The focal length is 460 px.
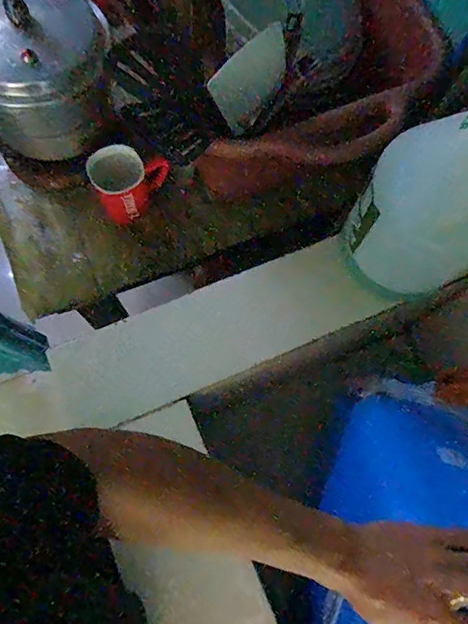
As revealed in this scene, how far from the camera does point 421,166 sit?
0.422 metres

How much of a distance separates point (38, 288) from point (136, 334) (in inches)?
7.91

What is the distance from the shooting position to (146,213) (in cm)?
67.4

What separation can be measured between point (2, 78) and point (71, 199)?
0.556 ft

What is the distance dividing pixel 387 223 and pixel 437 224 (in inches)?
1.87

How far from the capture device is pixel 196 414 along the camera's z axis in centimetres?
56.0

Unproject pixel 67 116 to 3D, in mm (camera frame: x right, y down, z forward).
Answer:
(-224, -262, 612)

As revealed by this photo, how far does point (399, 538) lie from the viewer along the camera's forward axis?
0.371m

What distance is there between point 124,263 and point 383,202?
0.404 m

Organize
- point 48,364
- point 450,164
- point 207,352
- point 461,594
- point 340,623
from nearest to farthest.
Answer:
point 461,594 → point 450,164 → point 340,623 → point 48,364 → point 207,352

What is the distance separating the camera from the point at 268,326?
0.657 m

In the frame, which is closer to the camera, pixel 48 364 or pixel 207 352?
pixel 48 364

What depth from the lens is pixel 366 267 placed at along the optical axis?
51.6cm

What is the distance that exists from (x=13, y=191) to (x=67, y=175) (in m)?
0.110

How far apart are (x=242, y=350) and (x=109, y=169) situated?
12.43 inches

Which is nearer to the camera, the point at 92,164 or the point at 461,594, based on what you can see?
the point at 461,594

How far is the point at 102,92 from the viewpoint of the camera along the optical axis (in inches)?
24.47

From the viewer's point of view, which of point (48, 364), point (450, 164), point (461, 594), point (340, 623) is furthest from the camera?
point (48, 364)

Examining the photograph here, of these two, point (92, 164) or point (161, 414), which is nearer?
point (161, 414)

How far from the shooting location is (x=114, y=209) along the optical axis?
25.87 inches

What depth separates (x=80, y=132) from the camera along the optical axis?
630 millimetres

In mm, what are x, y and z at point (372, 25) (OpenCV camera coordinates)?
(198, -412, 655)

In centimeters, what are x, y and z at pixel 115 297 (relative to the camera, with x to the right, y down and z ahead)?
(-18.8, -2.3, 72.3)
